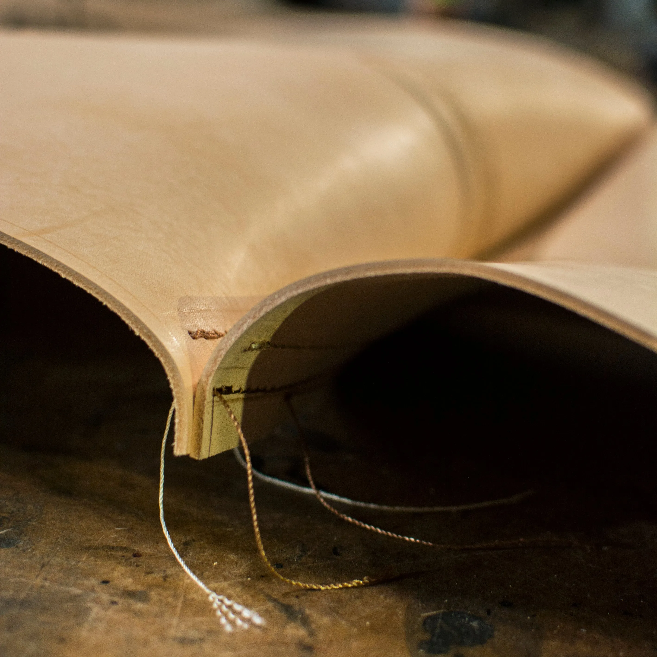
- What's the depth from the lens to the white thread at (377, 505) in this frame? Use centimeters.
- 25.3cm
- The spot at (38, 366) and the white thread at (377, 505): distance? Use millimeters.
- 118mm
